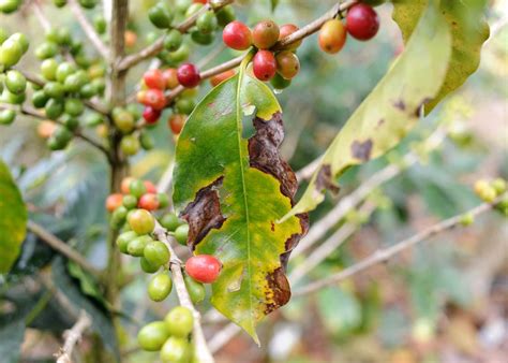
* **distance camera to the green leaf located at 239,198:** 0.370 m.
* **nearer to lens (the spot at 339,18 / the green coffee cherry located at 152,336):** The green coffee cherry located at 152,336.
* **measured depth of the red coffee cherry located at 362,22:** 0.334 m.
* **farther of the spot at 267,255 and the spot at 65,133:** The spot at 65,133.
